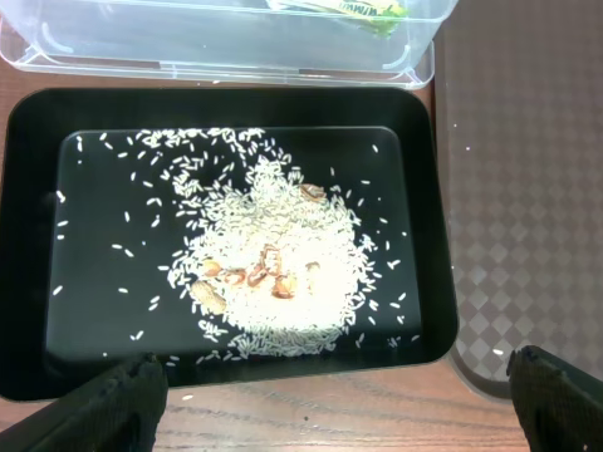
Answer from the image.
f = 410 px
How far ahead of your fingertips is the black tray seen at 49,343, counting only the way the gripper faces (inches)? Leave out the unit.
5.0
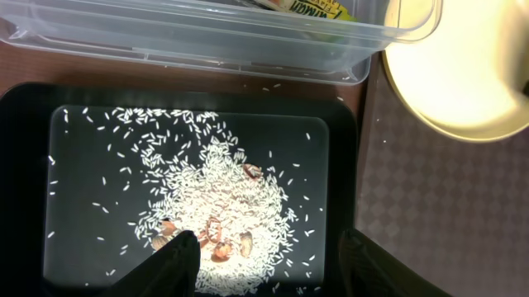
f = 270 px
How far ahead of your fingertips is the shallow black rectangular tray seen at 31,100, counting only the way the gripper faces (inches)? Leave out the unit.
5.1
